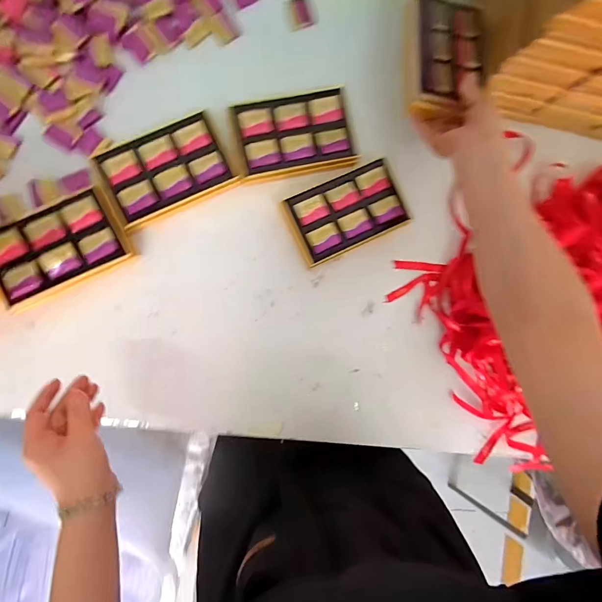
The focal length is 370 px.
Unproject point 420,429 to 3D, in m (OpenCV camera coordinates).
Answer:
(0.182, 0.195, 0.563)

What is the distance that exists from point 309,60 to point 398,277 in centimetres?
36.5

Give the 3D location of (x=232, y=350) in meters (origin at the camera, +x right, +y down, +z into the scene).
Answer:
(-0.101, 0.072, 0.545)

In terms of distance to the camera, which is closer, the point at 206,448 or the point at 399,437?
the point at 399,437

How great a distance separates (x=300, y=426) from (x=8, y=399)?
1.352 feet

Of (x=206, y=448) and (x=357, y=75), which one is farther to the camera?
(x=206, y=448)

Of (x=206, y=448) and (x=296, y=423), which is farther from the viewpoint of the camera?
(x=206, y=448)

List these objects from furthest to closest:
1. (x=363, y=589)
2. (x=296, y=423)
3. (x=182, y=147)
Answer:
(x=296, y=423) → (x=182, y=147) → (x=363, y=589)

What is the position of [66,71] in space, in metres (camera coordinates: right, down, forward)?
(-0.312, -0.305, 0.493)

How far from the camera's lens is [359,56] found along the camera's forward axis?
0.57 m

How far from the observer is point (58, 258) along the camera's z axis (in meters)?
0.47

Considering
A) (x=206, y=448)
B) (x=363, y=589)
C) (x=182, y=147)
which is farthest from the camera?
(x=206, y=448)

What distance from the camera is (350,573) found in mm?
335

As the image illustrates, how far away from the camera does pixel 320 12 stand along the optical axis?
0.55 metres

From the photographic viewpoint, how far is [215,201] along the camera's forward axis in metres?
0.50

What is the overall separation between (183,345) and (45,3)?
48.4 centimetres

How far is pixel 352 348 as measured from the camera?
1.819 ft

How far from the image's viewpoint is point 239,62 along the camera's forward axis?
566 mm

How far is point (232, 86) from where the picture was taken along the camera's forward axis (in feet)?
1.90

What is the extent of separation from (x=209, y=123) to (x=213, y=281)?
0.21 metres

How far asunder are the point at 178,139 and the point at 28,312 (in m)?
0.30

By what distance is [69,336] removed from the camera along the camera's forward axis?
516mm

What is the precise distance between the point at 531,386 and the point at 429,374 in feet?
0.86
